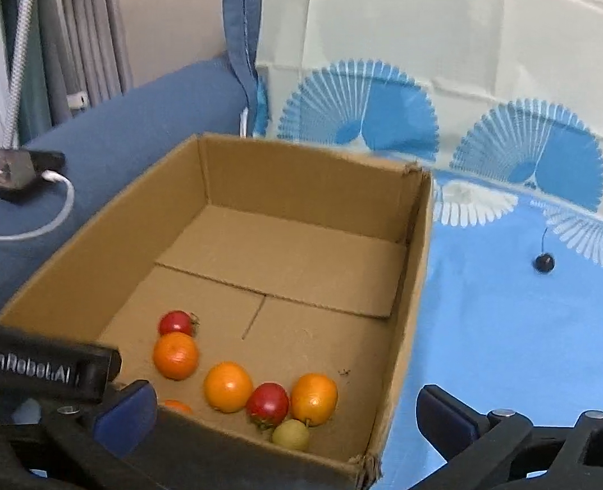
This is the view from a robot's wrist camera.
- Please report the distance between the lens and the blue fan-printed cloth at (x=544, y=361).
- roughly 14.8 inches
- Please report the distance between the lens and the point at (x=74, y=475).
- roughly 2.5 inches
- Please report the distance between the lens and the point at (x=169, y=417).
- roughly 8.0 inches
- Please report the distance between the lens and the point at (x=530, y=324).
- roughly 16.4 inches
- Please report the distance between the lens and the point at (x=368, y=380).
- roughly 13.3 inches
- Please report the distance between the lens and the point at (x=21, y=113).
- roughly 29.1 inches
